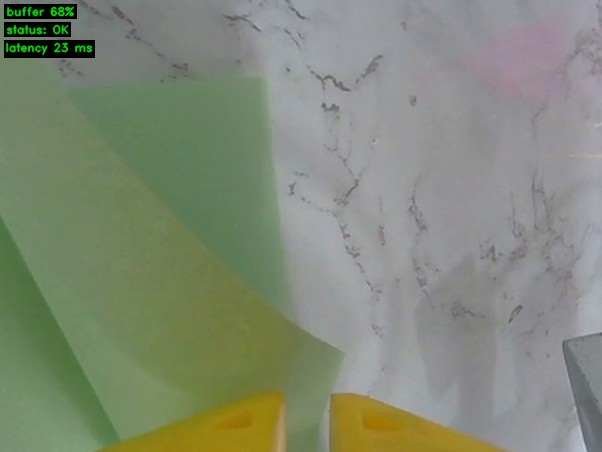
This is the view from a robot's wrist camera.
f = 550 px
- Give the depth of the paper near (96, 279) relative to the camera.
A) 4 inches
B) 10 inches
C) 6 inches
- A
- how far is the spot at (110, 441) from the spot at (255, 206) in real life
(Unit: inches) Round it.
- 2 inches
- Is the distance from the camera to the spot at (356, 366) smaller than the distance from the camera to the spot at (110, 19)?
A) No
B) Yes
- A
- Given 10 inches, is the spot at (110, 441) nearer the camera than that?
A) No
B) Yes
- B
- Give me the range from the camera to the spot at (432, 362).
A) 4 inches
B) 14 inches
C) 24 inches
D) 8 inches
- D
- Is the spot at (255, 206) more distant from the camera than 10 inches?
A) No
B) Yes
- A
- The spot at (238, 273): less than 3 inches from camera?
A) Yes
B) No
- B
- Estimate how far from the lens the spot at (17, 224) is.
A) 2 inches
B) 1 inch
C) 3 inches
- C
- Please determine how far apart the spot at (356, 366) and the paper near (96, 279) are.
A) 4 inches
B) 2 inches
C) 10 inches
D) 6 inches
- A
